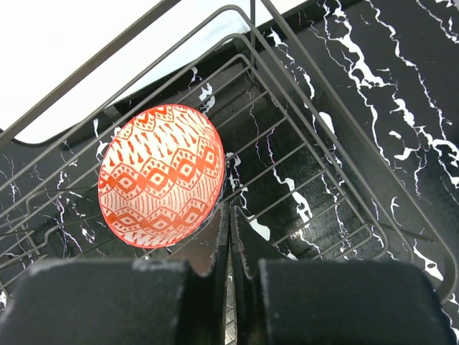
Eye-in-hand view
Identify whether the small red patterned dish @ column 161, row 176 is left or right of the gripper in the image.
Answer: left
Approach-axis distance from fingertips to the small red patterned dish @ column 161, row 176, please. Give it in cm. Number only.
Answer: 7
